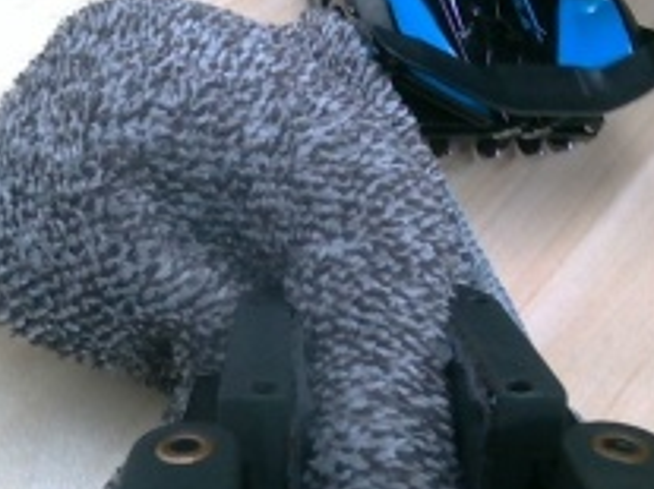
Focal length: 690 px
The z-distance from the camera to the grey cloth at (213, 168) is 3 in.
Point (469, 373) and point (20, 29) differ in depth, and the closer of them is point (469, 373).
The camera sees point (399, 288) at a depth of 3 in.
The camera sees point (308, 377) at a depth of 3 in.
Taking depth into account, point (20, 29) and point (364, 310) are 5 in apart.
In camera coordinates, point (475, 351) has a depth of 3 in.
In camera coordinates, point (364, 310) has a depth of 3 in.
